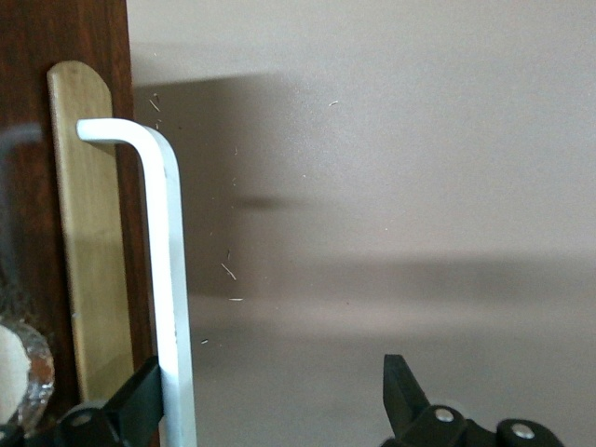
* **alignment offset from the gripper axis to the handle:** Left: 39 mm, up: 89 mm
